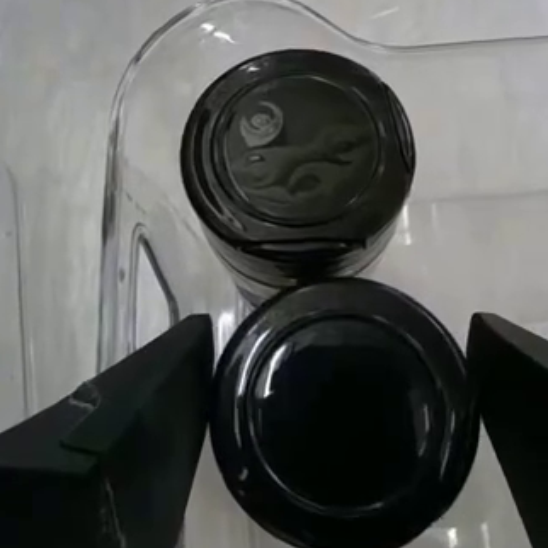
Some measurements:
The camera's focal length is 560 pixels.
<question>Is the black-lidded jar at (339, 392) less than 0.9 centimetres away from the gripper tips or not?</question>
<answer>No</answer>
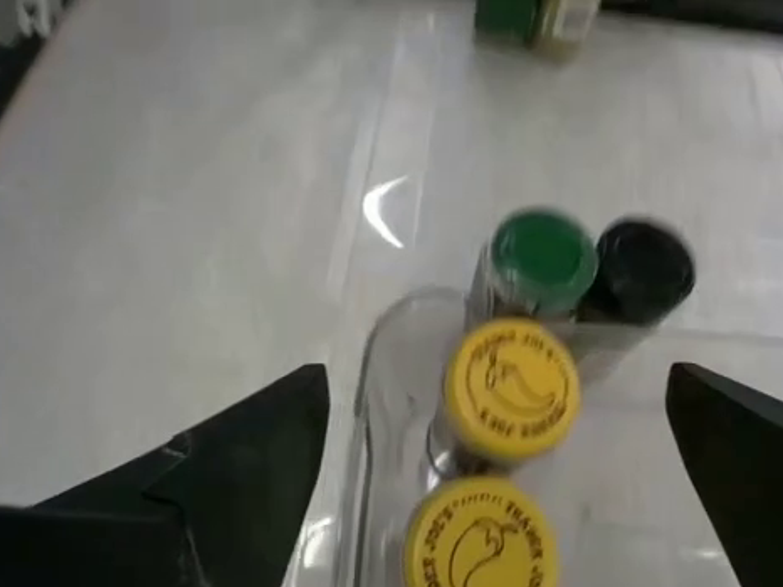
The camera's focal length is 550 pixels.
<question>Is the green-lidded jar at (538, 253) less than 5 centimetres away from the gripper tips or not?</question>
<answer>No</answer>
